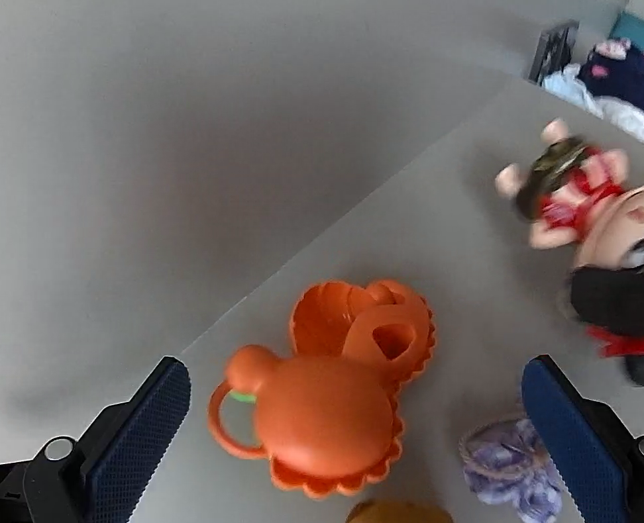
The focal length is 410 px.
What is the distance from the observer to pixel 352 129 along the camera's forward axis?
15.7 cm

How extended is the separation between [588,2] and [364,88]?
53.6 cm

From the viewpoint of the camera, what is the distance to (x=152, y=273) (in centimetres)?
11.5

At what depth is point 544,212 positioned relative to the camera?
0.122 metres

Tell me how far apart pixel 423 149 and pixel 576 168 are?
11.5 cm

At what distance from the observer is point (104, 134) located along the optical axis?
3.16 inches

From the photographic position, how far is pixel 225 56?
0.307 ft

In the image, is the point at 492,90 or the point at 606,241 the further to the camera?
the point at 492,90

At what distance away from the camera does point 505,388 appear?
0.131 meters

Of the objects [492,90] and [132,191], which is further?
[492,90]

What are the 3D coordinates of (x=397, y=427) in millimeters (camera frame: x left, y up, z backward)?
(-21, -47, -107)

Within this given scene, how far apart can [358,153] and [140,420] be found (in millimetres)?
134

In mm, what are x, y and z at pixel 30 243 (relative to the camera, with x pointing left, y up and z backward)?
(68, 4, -77)

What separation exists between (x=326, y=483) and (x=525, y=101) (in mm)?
301

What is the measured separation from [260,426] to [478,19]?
0.222m

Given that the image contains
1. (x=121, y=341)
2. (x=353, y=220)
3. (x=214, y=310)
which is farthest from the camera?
(x=353, y=220)

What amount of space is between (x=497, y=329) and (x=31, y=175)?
158 mm

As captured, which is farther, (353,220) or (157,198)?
(353,220)

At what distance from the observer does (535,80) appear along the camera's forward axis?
0.332 m

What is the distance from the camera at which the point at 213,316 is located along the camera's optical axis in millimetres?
148

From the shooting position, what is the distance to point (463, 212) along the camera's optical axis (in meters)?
0.190

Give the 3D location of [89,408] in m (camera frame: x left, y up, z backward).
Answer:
(0.080, -0.050, -0.117)

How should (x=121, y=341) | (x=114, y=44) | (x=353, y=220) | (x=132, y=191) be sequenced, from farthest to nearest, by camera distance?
1. (x=353, y=220)
2. (x=121, y=341)
3. (x=132, y=191)
4. (x=114, y=44)
